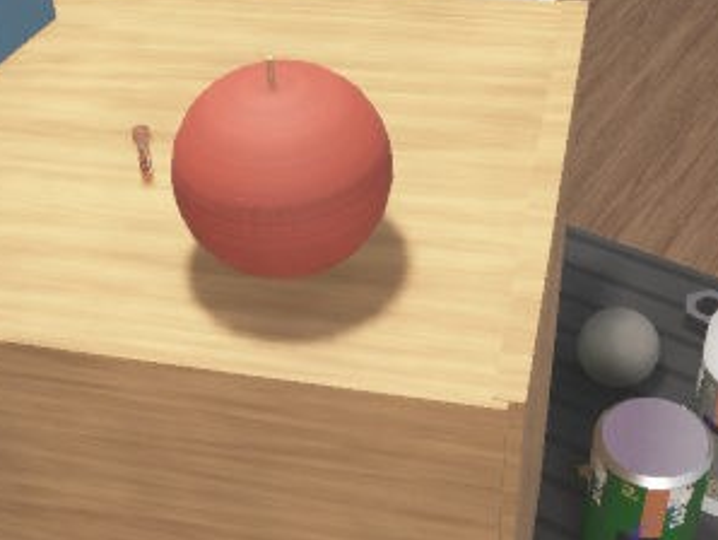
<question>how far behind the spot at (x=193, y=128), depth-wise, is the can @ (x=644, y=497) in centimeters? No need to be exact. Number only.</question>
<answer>27</answer>
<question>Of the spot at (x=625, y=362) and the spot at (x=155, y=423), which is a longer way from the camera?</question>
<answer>spot at (x=625, y=362)</answer>
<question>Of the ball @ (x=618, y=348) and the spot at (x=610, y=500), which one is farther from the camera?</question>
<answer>ball @ (x=618, y=348)</answer>
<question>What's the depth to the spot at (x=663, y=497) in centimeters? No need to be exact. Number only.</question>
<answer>66</answer>
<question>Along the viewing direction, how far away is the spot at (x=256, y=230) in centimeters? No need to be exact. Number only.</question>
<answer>39</answer>
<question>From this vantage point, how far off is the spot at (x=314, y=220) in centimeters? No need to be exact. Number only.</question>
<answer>39</answer>
